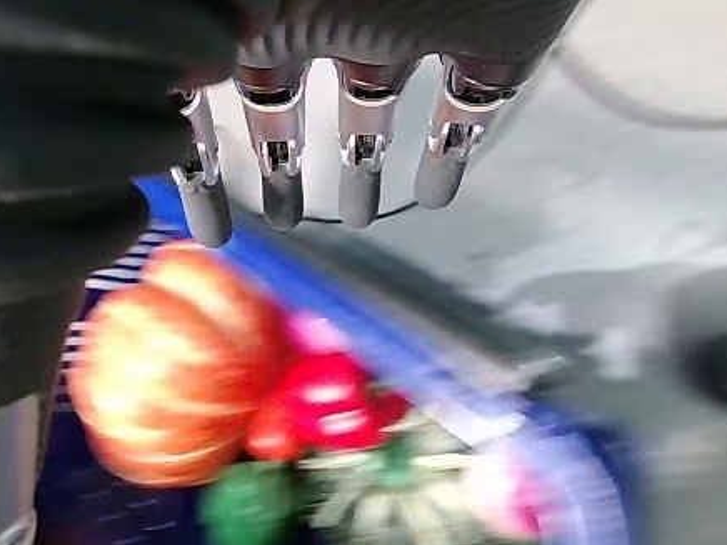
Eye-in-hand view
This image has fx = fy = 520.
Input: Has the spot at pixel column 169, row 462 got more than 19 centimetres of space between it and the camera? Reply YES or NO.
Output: YES.
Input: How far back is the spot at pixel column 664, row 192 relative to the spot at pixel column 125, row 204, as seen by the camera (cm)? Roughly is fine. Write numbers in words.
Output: Forty-four centimetres.
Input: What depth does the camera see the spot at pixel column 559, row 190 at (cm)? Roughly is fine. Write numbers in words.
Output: Fifty-three centimetres.
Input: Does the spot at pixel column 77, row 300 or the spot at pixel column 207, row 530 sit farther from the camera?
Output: The spot at pixel column 207, row 530.
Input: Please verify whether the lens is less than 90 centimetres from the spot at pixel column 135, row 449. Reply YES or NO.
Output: YES.
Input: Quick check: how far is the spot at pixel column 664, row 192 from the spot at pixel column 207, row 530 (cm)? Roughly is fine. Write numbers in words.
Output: Forty-eight centimetres.
